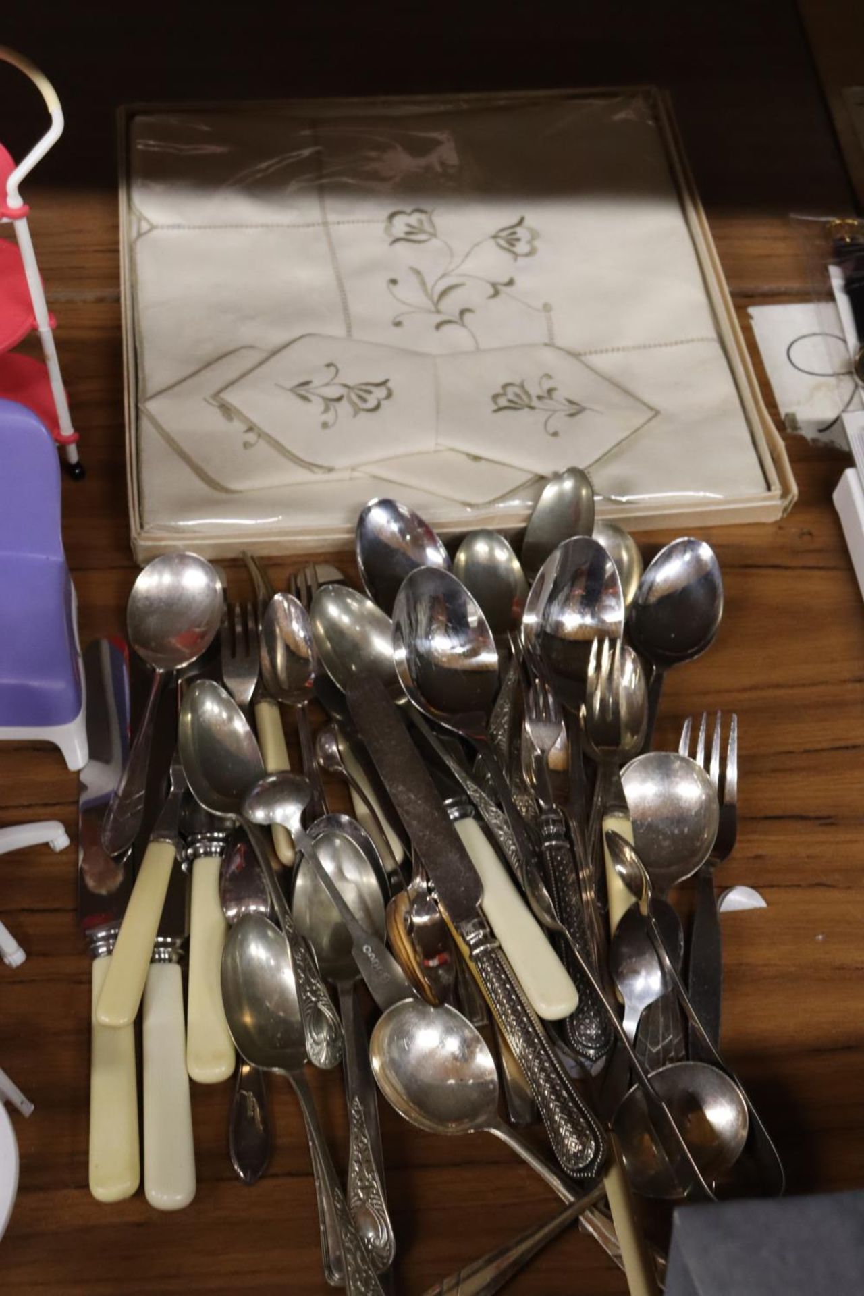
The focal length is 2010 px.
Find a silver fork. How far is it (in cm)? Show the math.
Position in the image: (561, 870)
Endpoints: (534, 680), (592, 1068)
Size in the image = √((592 − 534)² + (1068 − 680)²) = 392 px
True size ≈ 15.3 cm
Depth = focal length × true size ÷ size in the image = 2010 × 15.3 ÷ 392 = 78.5 cm
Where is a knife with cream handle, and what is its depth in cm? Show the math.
Position in the image: (101, 927)
Endpoints: (101, 639), (113, 1199)
Size in the image = √((113 − 101)² + (1199 − 639)²) = 560 px
True size ≈ 21.7 cm
Depth = focal length × true size ÷ size in the image = 2010 × 21.7 ÷ 560 = 77.9 cm
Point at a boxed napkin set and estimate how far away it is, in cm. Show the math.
Position in the image: (426, 318)
Endpoints: (126, 302), (742, 343)
Size in the image = √((742 − 126)² + (343 − 302)²) = 617 px
True size ≈ 30.5 cm
Depth = focal length × true size ÷ size in the image = 2010 × 30.5 ÷ 617 = 99.4 cm
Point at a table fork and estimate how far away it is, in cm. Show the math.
Position in the image: (706, 893)
Endpoints: (703, 1059), (719, 712)
Size in the image = √((719 − 703)² + (1059 − 712)²) = 347 px
True size ≈ 13.5 cm
Depth = focal length × true size ÷ size in the image = 2010 × 13.5 ÷ 347 = 78.2 cm
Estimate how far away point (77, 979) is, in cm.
76.8
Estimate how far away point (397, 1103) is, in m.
0.72
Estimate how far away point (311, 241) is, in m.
1.02
